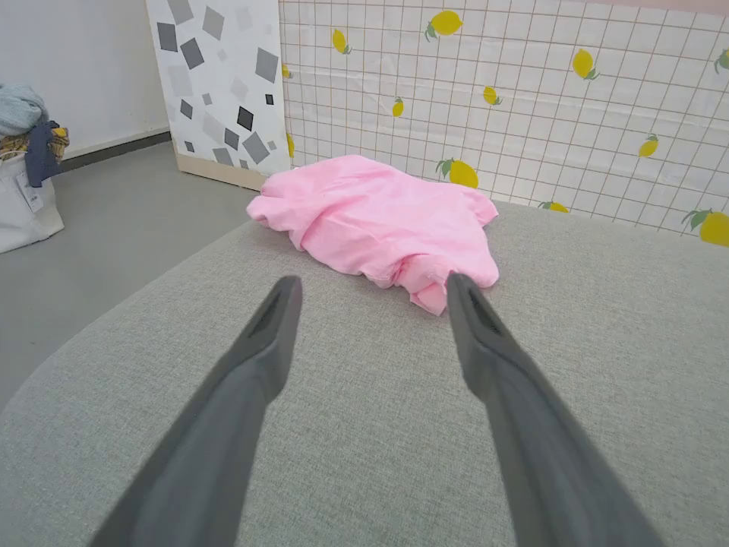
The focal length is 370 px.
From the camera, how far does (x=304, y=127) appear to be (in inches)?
43.97

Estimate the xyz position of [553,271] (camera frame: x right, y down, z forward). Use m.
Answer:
(0.172, -0.002, 0.340)

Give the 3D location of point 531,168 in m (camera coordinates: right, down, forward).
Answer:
(0.413, -0.263, 0.908)

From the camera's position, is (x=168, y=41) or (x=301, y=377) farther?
(x=168, y=41)

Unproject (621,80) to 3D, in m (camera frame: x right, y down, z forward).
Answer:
(0.537, -0.403, 0.747)

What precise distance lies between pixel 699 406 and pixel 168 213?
136.2 centimetres

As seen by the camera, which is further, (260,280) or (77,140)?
(77,140)

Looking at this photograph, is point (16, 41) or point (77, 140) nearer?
point (16, 41)

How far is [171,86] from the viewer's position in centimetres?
125.2

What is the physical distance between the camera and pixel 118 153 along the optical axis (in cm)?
162.8

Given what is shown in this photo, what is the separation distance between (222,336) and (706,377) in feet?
1.108

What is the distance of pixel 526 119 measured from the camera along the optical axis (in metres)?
0.860

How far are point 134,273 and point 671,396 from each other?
1.091 metres

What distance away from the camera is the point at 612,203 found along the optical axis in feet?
2.856

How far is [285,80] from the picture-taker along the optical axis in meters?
1.062

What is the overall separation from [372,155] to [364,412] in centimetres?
95.2

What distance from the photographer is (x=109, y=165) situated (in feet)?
5.248

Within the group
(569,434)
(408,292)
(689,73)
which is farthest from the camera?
(689,73)

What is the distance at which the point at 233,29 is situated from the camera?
1.038 meters

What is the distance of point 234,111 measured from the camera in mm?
1195

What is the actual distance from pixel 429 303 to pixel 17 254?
129.6cm

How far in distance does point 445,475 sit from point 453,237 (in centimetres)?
17.9

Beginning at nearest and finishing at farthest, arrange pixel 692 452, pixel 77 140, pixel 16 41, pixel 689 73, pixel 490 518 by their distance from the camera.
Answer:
pixel 490 518
pixel 692 452
pixel 689 73
pixel 16 41
pixel 77 140
